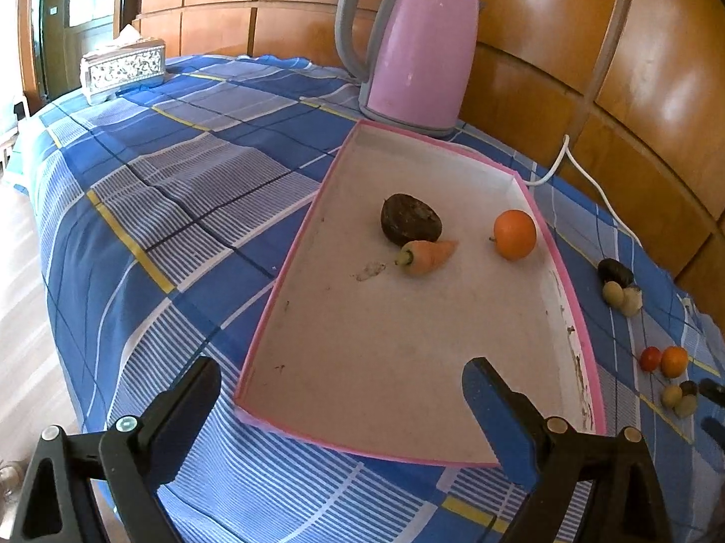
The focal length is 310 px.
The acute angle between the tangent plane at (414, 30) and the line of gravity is 7 deg.
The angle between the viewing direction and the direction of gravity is 44 deg.
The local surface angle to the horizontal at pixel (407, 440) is 1 deg.
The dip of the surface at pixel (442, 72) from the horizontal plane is 85 deg.
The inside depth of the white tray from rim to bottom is 24 millimeters.
